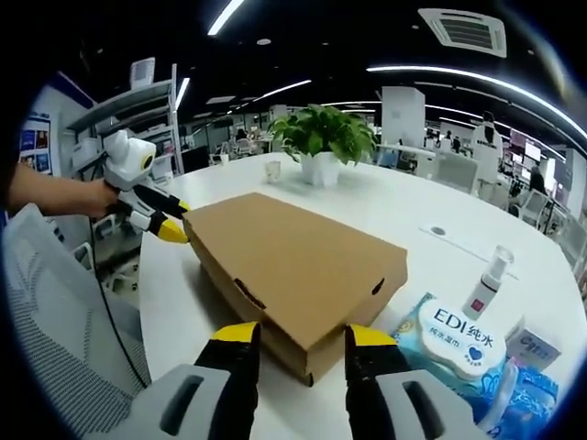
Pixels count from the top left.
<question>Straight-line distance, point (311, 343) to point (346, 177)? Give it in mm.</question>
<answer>813 mm.</answer>
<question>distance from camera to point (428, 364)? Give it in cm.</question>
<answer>10.8 cm.</answer>
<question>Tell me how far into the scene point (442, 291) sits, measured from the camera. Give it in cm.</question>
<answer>23.8 cm.</answer>
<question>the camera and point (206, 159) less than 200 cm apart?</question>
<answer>No.</answer>
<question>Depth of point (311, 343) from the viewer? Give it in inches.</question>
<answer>3.7 in.</answer>
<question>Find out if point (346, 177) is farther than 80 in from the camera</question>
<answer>No.</answer>
